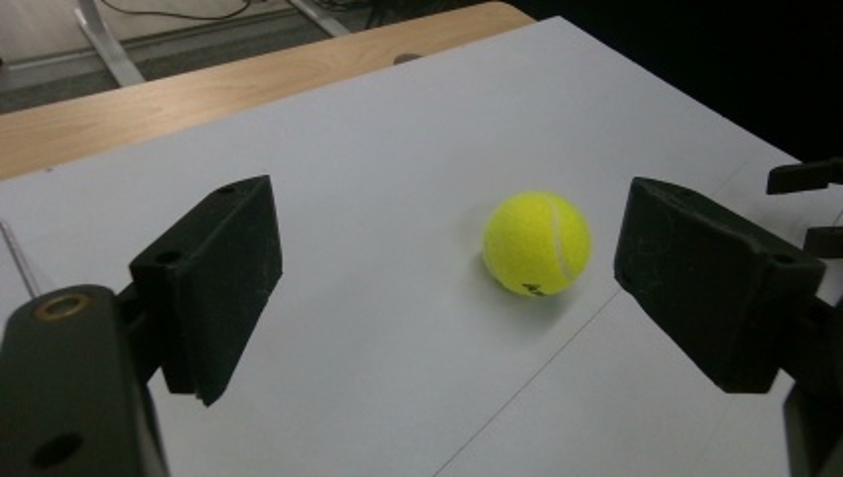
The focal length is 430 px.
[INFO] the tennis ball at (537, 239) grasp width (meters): 0.062
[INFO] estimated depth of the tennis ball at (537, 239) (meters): 0.247
